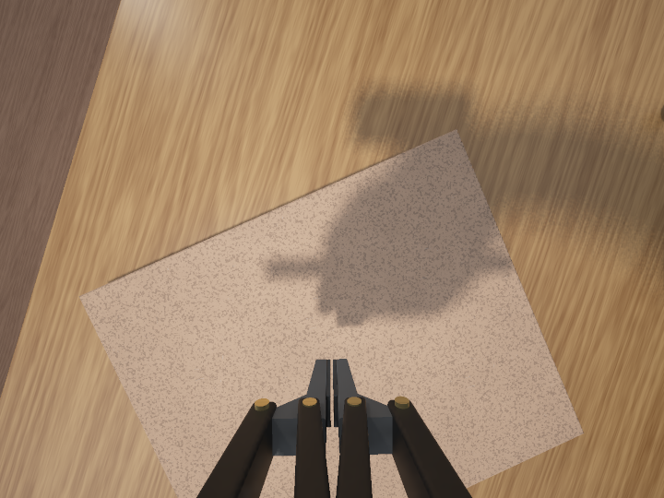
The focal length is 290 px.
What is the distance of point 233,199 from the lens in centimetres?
19.6

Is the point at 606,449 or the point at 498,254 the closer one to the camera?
the point at 498,254

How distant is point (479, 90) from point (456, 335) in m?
0.163

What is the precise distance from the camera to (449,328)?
182 millimetres

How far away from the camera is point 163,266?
0.175 metres

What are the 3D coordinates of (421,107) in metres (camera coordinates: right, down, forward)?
(0.061, -0.096, 0.198)

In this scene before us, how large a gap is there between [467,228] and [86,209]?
24.5 cm

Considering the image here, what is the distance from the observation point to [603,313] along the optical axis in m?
0.207

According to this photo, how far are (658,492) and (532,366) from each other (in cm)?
15.4

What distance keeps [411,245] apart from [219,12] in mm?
196

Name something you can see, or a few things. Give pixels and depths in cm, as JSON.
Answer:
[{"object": "box", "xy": [356, 294], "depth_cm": 17.9}]

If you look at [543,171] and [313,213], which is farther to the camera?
[543,171]

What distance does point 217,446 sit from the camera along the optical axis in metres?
0.179

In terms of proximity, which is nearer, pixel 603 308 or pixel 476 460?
pixel 476 460

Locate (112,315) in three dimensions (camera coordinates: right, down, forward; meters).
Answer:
(-0.131, 0.040, 0.175)

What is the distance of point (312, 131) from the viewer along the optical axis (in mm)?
197

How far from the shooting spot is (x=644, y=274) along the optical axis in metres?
0.207

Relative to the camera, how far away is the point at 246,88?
194 mm
